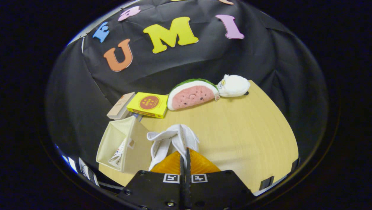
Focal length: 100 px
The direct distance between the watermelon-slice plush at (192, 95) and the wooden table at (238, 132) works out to 30.1 centimeters.
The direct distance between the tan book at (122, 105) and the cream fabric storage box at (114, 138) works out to 31.2 centimeters.
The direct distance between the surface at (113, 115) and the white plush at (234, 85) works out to 78.1 centimeters.
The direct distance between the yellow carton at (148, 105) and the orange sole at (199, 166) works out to 53.3 centimeters.
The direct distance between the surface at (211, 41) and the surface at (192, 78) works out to 40.5 centimeters.
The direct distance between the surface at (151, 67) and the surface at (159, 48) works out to 19.7 centimeters.
